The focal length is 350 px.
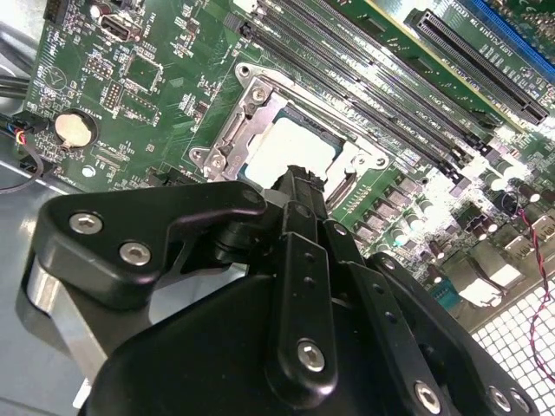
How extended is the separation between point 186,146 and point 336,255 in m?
0.129

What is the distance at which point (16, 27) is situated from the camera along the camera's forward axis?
0.607 feet

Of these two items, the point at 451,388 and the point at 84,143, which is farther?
the point at 84,143

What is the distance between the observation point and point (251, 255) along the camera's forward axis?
112 mm

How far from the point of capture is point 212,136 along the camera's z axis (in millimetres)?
199

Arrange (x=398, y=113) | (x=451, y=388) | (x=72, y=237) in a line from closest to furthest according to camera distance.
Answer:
(x=72, y=237) → (x=451, y=388) → (x=398, y=113)

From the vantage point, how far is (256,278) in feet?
0.282

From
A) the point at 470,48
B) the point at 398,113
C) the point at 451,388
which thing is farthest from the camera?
the point at 398,113

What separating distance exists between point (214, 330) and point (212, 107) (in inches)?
5.89

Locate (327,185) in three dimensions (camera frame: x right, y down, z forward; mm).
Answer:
(31, -12, 208)

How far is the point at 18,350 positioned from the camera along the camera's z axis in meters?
0.275

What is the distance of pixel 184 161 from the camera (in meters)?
0.208

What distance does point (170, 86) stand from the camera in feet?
0.609

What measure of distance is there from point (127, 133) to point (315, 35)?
118 millimetres

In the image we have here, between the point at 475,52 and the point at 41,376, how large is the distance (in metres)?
0.374

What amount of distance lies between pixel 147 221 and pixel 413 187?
171 millimetres

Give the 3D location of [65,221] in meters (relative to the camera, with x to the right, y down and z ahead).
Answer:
(-0.041, 0.003, 0.067)

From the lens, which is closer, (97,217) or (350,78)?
(97,217)

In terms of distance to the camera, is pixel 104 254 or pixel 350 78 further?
pixel 350 78

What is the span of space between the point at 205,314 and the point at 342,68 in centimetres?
15.1

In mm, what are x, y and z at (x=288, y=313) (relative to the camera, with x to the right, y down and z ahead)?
(3, 22, 70)

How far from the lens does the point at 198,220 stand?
0.298ft

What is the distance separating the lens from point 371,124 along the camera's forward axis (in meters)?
0.193
